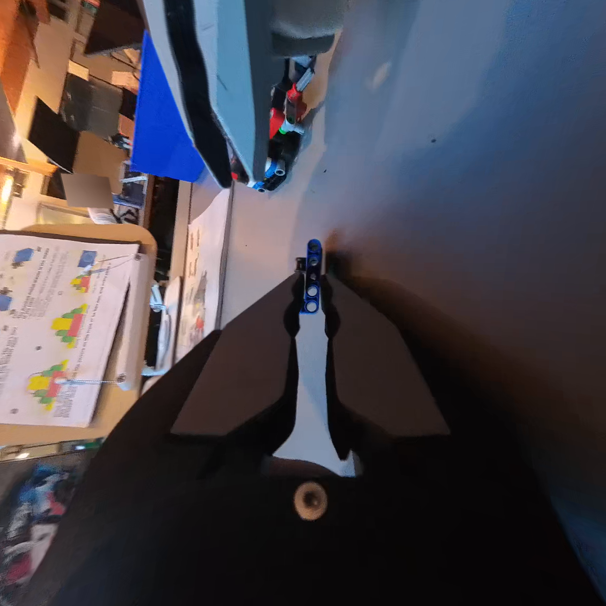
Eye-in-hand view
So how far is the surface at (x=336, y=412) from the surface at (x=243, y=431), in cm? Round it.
Roughly 2 cm.
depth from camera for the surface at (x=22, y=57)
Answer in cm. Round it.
Roughly 509 cm.
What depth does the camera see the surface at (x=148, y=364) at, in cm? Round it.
Roughly 67 cm.
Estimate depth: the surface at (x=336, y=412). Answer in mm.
Roughly 71 mm.
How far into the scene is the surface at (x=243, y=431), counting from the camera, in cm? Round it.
Roughly 7 cm.
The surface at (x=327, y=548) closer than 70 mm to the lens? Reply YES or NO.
YES.
